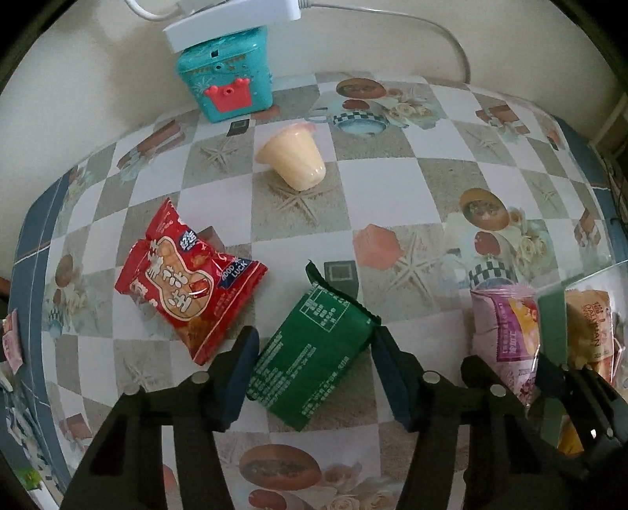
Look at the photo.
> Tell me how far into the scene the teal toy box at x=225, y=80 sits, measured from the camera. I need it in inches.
5.8
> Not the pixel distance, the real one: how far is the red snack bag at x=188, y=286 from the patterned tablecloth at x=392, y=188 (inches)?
5.9
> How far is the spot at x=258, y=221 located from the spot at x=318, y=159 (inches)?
2.3
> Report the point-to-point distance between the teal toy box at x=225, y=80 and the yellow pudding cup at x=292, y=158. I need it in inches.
4.3
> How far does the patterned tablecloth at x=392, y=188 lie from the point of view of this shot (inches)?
6.4
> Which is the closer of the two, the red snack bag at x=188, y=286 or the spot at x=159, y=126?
red snack bag at x=188, y=286
